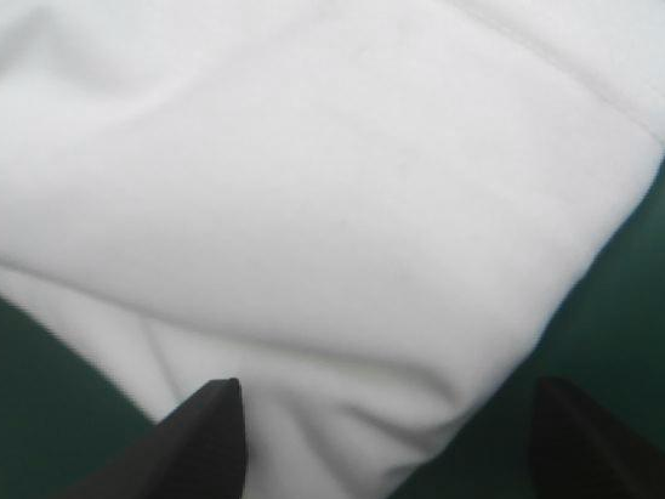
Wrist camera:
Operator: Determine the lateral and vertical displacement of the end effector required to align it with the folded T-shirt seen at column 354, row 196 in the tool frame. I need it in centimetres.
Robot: Left 0.6cm, then up 4.2cm.
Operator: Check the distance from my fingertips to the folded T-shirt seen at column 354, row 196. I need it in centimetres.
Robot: ~4.7cm.
